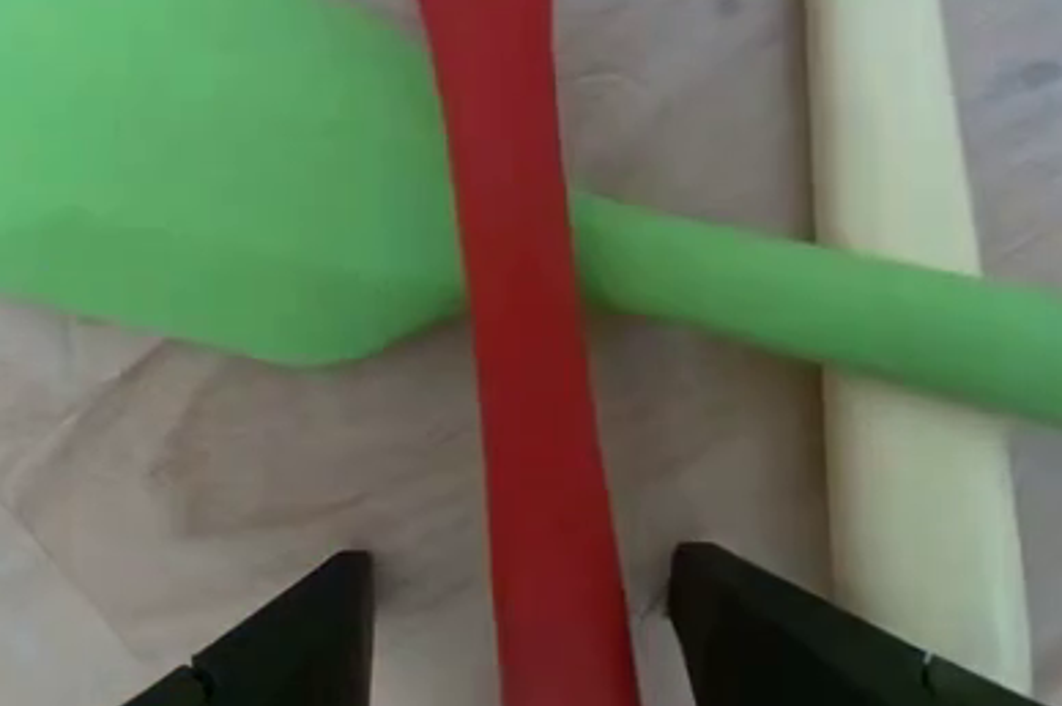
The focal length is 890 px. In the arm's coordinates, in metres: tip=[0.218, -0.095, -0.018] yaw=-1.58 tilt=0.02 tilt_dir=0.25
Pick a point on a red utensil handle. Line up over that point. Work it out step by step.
Red utensil handle: at (535, 441)
Where the gripper would land: (521, 578)
Offset right in the image ≈ 0.000 m
Offset up in the image ≈ 0.023 m
Image right, in the arm's axes = (cos(yaw), sin(yaw)) = (cos(-1.58), sin(-1.58)) = (-0.009, -1.000)
Image up, in the arm's axes = (-sin(yaw), cos(yaw)) = (1.000, -0.009)
Move = offset right · image right + offset up · image up = 0.000 · (-0.009, -1.000) + 0.023 · (1.000, -0.009) = (0.023, 0.000) m
Target = tip + move = (0.218, -0.095) + (0.023, 0.000) = (0.241, -0.095) m
Distance to move = √(0.023² + 0.000²) = 0.023 m
Lined up already (within 0.02 m)? 0.023 ≥ 0.02, so no
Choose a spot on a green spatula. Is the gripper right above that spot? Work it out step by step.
Green spatula: at (187, 168)
Where the gripper would land: (521, 578)
Offset right in the image ≈ -0.035 m
Offset up in the image ≈ 0.050 m
Image right, in the arm's axes = (cos(yaw), sin(yaw)) = (cos(-1.58), sin(-1.58)) = (-0.009, -1.000)
Image up, in the arm's axes = (-sin(yaw), cos(yaw)) = (1.000, -0.009)
Move = offset right · image right + offset up · image up = -0.035 · (-0.009, -1.000) + 0.050 · (1.000, -0.009) = (0.050, 0.035) m
Target = tip + move = (0.218, -0.095) + (0.050, 0.035) = (0.268, -0.060) m
Distance to move = √(0.050² + 0.035²) = 0.061 m
Lined up (within 0.02 m)? 0.061 ≥ 0.02, so no
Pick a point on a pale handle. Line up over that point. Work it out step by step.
Pale handle: at (929, 518)
Where the gripper would land: (521, 578)
Offset right in the image ≈ 0.038 m
Offset up in the image ≈ 0.018 m
Image right, in the arm's axes = (cos(yaw), sin(yaw)) = (cos(-1.58), sin(-1.58)) = (-0.009, -1.000)
Image up, in the arm's axes = (-sin(yaw), cos(yaw)) = (1.000, -0.009)
Move = offset right · image right + offset up · image up = 0.038 · (-0.009, -1.000) + 0.018 · (1.000, -0.009) = (0.018, -0.038) m
Target = tip + move = (0.218, -0.095) + (0.018, -0.038) = (0.236, -0.133) m
Distance to move = √(0.018² + (-0.038)²) = 0.042 m
Lined up already (within 0.02 m)? 0.042 ≥ 0.02, so no
